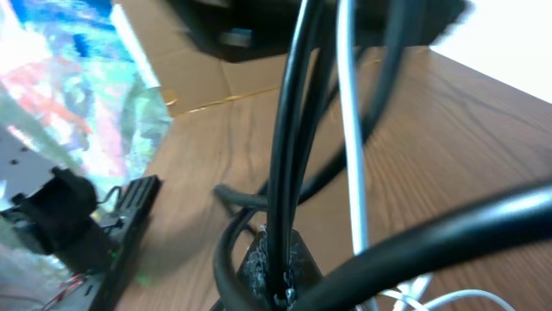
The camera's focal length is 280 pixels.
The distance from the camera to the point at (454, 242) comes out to 4 cm.
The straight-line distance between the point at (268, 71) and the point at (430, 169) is 55 cm.
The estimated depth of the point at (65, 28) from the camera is 75 cm.
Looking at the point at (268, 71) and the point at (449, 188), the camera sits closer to the point at (449, 188).
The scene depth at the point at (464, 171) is 40 cm.
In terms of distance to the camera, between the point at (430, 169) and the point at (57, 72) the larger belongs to the point at (57, 72).
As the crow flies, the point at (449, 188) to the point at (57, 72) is 102 cm.
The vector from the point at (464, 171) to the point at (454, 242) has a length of 44 cm.
